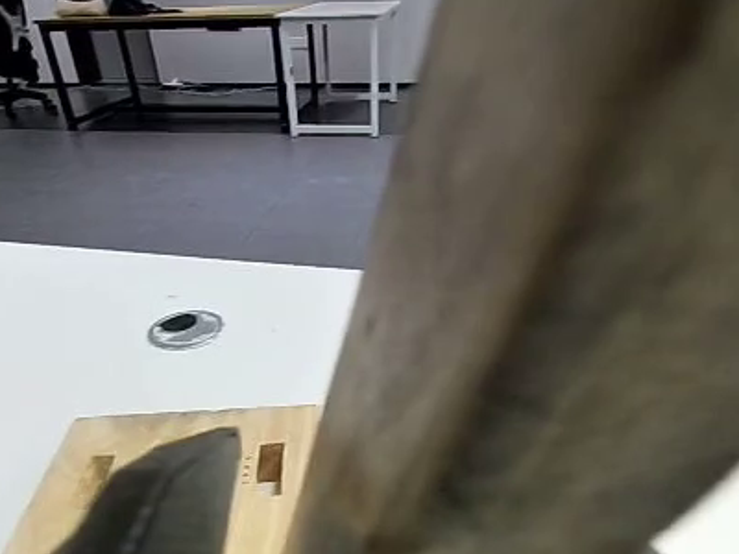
the point at x=560, y=48 further than 1 inch from cam
[A] Yes
[B] No
A
the point at x=209, y=325 further than 8 inches from cam
[A] Yes
[B] No
A
the point at x=610, y=386 further than 3 inches from cam
[A] No
[B] Yes
A
the point at x=702, y=19 further than 0.6 inches from cam
[A] No
[B] Yes
B
the point at x=702, y=379 further than 0.7 inches from cam
[A] No
[B] Yes
B
